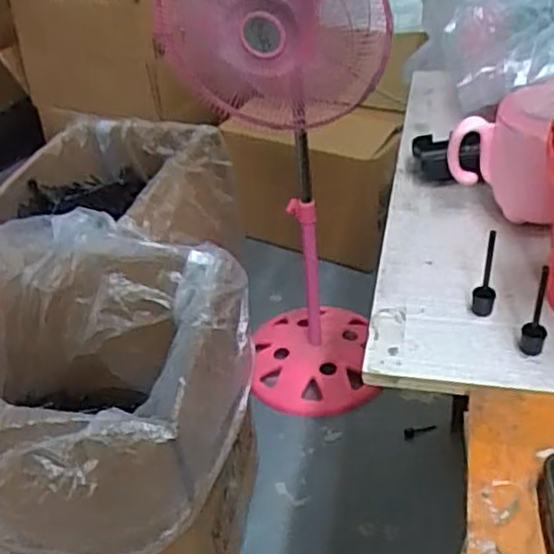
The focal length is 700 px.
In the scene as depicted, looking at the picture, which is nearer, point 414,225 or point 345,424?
point 414,225

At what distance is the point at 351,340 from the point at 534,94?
93.6cm

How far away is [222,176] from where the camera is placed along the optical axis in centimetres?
131.7

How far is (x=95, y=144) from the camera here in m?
1.423

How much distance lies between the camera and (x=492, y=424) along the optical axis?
1.269 feet

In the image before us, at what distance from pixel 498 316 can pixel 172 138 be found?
0.993 m

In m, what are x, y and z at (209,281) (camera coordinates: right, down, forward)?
(-0.089, 0.005, 0.929)

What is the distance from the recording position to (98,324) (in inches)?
39.29

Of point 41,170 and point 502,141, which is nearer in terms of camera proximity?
point 502,141

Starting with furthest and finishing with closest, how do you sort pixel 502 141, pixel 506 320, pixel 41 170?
pixel 41 170, pixel 502 141, pixel 506 320

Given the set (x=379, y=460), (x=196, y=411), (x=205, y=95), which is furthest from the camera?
(x=379, y=460)

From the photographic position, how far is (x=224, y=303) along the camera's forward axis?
35.30 inches

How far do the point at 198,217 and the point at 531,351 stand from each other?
0.914 metres

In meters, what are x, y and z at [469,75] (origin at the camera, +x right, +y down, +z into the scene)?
(0.144, -0.151, 0.518)

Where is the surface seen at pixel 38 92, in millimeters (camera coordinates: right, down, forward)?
(-649, -503, 1920)

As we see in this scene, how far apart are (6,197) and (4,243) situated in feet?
1.077

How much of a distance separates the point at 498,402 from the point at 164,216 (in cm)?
85.7

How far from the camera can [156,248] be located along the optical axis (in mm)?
964

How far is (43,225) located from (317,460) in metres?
0.632

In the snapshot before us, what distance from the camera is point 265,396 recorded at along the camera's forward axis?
4.543ft

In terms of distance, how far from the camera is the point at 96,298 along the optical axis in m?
0.994

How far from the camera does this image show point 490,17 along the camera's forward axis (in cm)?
55.8

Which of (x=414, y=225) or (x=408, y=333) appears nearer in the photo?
(x=408, y=333)
